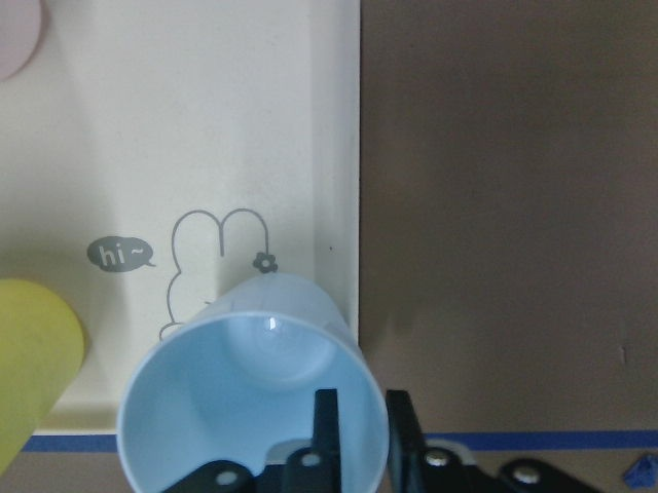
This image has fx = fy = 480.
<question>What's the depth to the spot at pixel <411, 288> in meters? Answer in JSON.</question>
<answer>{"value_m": 0.216}</answer>
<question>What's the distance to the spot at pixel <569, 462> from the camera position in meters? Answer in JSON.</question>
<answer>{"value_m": 0.236}</answer>
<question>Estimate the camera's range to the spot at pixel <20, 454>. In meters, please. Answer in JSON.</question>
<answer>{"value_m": 0.229}</answer>
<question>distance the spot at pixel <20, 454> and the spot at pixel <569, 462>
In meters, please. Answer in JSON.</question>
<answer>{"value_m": 0.269}</answer>
